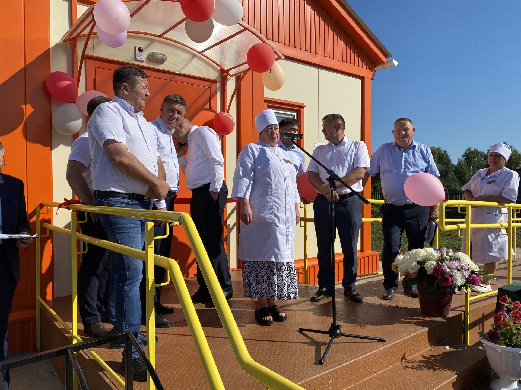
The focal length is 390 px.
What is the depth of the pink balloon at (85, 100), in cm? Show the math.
Edges: (81, 112), (102, 92)
Actual span across the view ≈ 28.9 cm
Span in pixels = sqrt((102 - 81)^2 + (112 - 92)^2) = 29 px
Distance from the camera = focal length * actual span / span in pixels = 390 * 28.9 / 29 = 388.7 cm
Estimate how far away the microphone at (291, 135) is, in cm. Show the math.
Edges: (279, 133), (303, 137)
Actual span across the view ≈ 18.2 cm
Span in pixels = sqrt((303 - 279)^2 + (137 - 133)^2) = 24 px
Distance from the camera = focal length * actual span / span in pixels = 390 * 18.2 / 24 = 295.8 cm
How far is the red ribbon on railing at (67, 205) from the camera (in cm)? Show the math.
Edges: (57, 207), (81, 202)
Actual span across the view ≈ 19.3 cm
Span in pixels = sqrt((81 - 57)^2 + (207 - 202)^2) = 25 px
Distance from the camera = focal length * actual span / span in pixels = 390 * 19.3 / 25 = 301.1 cm
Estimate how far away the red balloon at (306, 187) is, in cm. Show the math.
Edges: (298, 176), (313, 201)
Actual span across the view ≈ 37.3 cm
Span in pixels = sqrt((313 - 298)^2 + (201 - 176)^2) = 29 px
Distance from the camera = focal length * actual span / span in pixels = 390 * 37.3 / 29 = 501.6 cm
